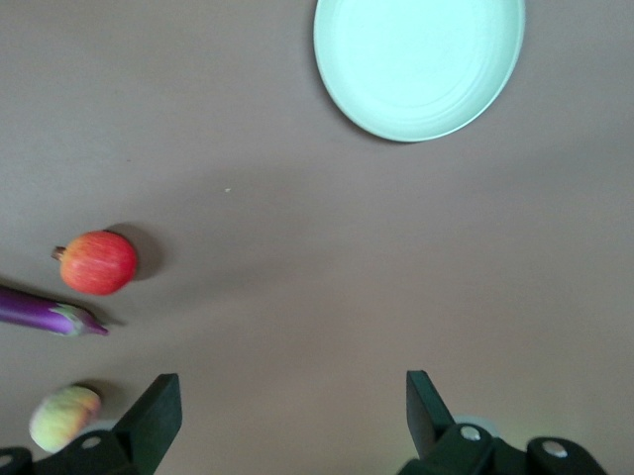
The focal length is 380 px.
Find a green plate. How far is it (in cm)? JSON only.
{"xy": [418, 61], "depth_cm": 43.4}
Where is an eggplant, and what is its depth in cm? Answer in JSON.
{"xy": [40, 311], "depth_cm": 47.5}
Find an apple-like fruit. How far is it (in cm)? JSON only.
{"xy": [96, 261], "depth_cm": 42.6}
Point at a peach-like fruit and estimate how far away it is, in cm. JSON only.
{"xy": [63, 419], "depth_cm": 48.9}
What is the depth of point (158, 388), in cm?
13.4
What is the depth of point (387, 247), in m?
0.50
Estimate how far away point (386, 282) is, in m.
0.52
